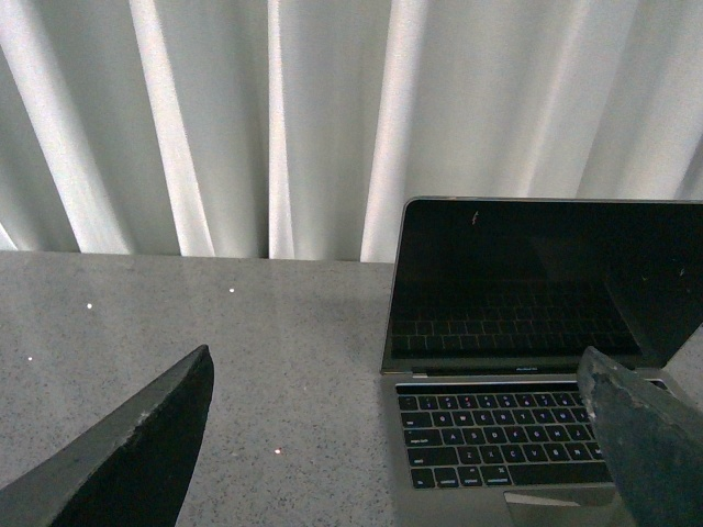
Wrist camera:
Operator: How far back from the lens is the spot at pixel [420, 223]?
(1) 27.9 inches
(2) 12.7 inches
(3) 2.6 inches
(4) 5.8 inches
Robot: (2) 12.7 inches
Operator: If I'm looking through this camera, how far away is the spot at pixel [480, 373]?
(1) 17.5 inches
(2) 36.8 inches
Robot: (1) 17.5 inches
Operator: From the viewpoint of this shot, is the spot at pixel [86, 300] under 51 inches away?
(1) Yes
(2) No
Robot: (1) Yes
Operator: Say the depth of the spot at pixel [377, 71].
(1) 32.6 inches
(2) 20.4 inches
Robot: (2) 20.4 inches
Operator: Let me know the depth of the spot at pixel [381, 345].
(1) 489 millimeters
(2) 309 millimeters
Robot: (1) 489 millimeters
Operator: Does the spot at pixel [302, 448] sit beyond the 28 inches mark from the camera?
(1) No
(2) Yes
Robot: (1) No
